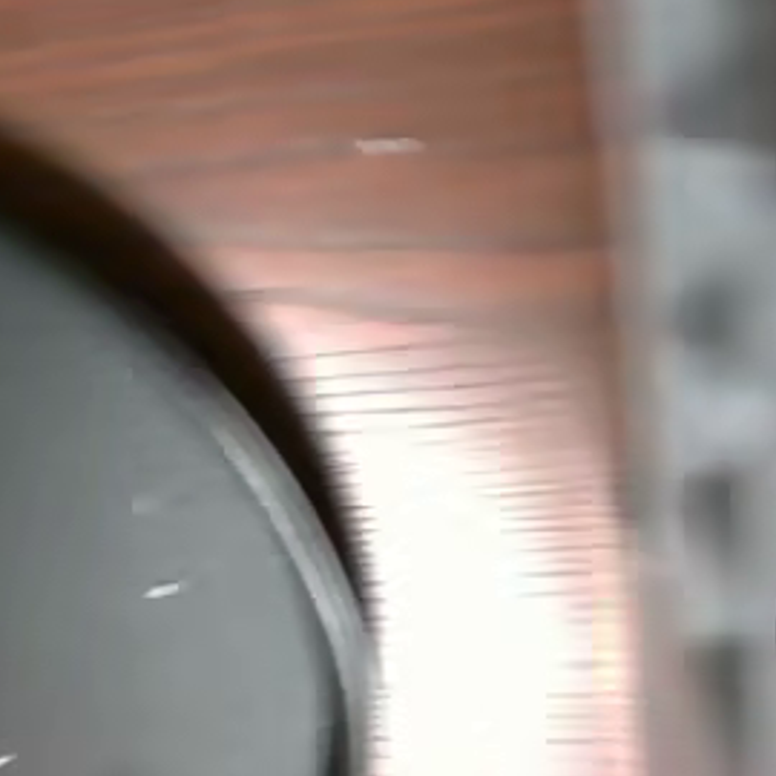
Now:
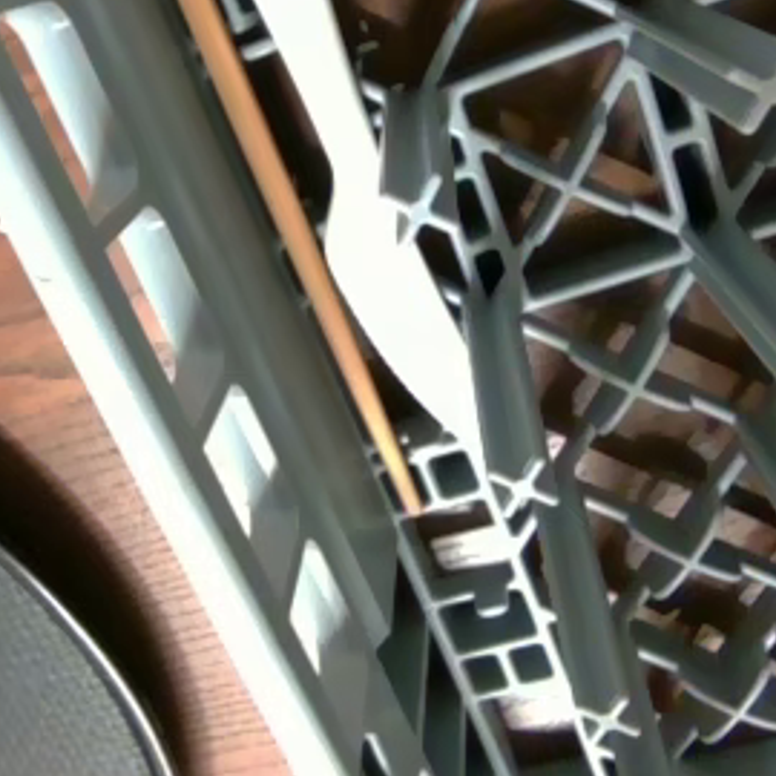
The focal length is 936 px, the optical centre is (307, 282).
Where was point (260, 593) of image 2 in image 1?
out of view
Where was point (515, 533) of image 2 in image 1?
out of view
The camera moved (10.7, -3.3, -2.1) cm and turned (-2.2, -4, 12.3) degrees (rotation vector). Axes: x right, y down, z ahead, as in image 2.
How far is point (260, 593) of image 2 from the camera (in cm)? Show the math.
Same point in image 1: out of view, so can't triangulate
Depth by eye ≈ 16.7 cm
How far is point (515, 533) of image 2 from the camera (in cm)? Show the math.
Same point in image 1: out of view, so can't triangulate
Depth by eye ≈ 25.0 cm
